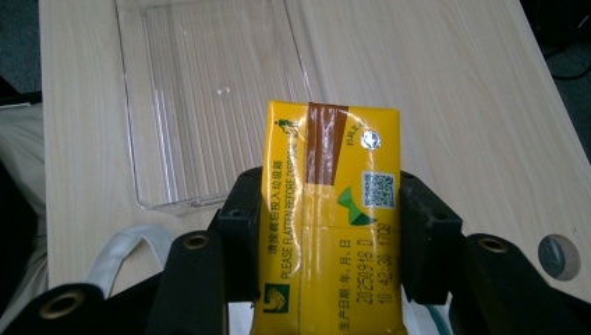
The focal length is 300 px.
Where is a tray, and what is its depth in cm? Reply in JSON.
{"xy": [209, 105], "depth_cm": 33.6}
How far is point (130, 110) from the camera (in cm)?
32.7
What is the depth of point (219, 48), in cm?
35.4
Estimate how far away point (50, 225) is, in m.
0.294
